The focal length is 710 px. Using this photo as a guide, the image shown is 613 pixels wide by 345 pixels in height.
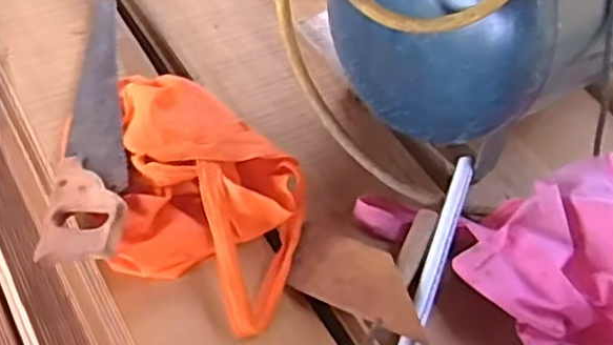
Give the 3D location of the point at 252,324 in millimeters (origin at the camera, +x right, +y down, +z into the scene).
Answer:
(-57, 161, 755)

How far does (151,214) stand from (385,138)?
329mm

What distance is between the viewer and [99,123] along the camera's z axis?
0.88 m

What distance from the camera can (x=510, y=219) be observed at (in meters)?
0.81

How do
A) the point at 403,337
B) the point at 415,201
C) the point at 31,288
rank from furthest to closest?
the point at 31,288
the point at 415,201
the point at 403,337

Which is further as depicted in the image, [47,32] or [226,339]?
[47,32]

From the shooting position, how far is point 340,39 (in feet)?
2.80

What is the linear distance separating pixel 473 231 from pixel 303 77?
10.33 inches

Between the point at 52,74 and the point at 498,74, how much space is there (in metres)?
0.60

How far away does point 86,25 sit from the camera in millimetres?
1043

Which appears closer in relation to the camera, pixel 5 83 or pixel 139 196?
pixel 139 196

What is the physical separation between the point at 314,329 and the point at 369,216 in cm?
14.9

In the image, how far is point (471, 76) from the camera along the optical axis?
729 millimetres

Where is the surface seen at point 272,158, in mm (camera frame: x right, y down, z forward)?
(-40, -17, 844)

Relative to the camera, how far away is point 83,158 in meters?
0.84

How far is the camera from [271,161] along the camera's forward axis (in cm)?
84.5

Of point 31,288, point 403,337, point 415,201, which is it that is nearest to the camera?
point 403,337

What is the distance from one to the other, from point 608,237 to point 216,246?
425 mm

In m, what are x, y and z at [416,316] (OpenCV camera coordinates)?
(0.115, 0.149, 0.738)

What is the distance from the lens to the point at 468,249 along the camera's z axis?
2.561 feet

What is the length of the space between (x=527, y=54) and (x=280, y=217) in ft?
1.04

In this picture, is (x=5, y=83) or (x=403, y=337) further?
(x=5, y=83)

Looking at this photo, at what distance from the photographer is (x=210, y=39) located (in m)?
1.03
